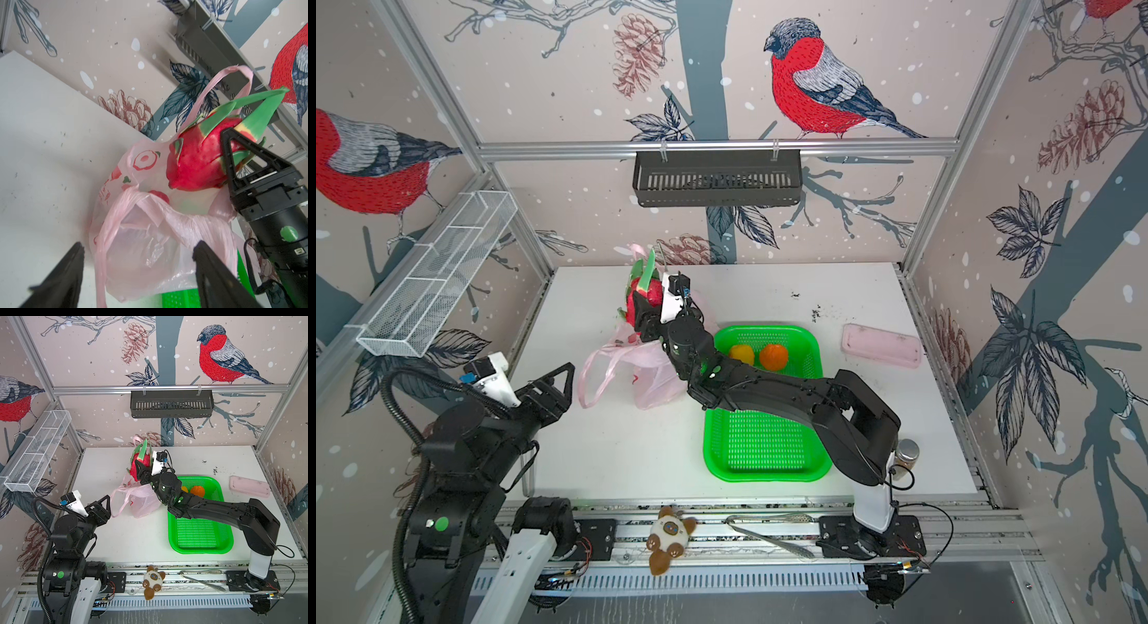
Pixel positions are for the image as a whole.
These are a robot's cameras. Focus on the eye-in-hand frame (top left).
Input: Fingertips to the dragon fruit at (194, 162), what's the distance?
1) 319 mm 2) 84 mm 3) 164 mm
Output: 3)
